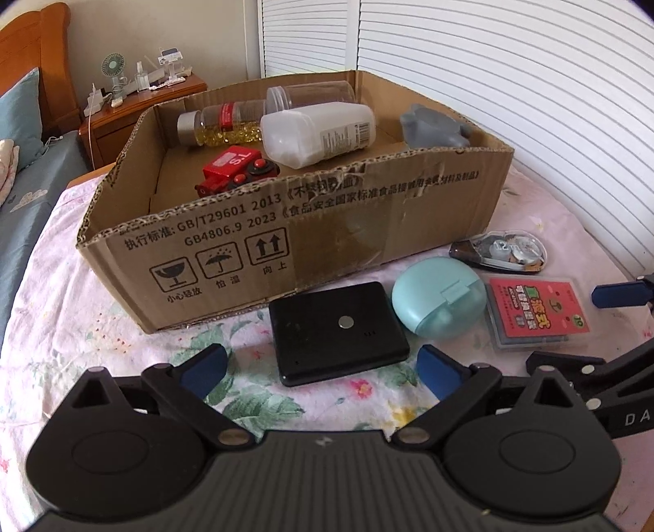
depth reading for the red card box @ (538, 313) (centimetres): 15.7
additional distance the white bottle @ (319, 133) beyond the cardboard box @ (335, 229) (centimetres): 6.4
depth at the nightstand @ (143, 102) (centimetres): 75.0
